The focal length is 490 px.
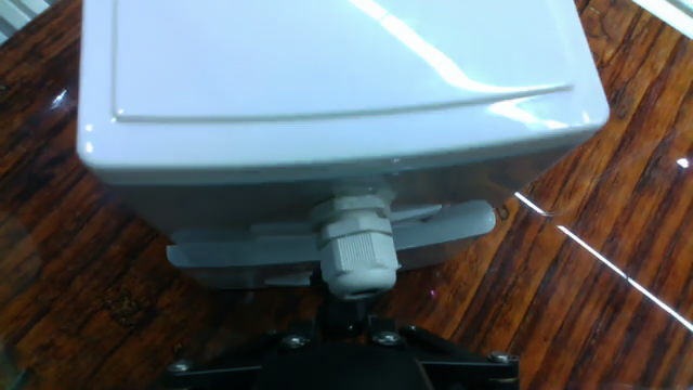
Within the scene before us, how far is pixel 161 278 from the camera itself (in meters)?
0.318

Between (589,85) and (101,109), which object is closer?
(101,109)

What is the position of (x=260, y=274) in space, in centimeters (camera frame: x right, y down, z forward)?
(-4.8, 4.5, 26.2)

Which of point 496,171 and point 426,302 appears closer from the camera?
point 496,171

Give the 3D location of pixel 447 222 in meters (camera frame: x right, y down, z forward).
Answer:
(0.049, 0.016, 0.244)

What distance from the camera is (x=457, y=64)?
0.156m

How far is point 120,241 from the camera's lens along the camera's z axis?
12.73 inches

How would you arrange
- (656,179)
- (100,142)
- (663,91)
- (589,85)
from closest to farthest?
1. (100,142)
2. (589,85)
3. (656,179)
4. (663,91)

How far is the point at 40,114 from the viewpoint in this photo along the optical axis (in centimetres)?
34.6

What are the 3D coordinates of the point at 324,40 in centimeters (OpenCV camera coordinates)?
(-0.8, -4.7, 15.3)

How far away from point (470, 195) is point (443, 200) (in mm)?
12

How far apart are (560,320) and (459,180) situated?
0.674 ft

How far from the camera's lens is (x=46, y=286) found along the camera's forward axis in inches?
12.22

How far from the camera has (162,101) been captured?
0.468 feet

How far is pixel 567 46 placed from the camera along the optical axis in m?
0.164

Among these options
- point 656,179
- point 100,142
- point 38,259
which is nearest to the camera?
point 100,142

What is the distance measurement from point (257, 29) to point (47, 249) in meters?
0.251

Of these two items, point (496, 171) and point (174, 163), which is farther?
point (496, 171)

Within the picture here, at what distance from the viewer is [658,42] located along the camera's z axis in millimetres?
414

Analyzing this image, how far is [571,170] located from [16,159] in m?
0.394

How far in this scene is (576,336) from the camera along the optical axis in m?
0.331

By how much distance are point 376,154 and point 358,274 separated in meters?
0.043
